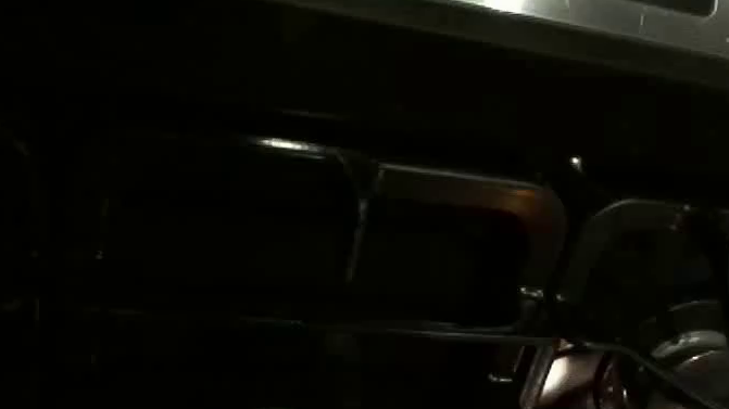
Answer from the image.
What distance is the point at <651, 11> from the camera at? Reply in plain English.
The camera is separated from the point at <651, 11> by 34.5 cm.
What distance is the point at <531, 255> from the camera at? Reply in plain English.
The camera is separated from the point at <531, 255> by 35.6 cm.
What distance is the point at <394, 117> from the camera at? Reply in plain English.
The camera is separated from the point at <394, 117> by 33.9 cm.
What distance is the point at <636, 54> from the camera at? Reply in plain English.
The camera is separated from the point at <636, 54> by 34.5 cm.
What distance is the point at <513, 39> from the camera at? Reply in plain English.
The camera is separated from the point at <513, 39> by 33.2 cm.
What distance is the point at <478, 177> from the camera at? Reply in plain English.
The camera is separated from the point at <478, 177> by 33.4 cm.
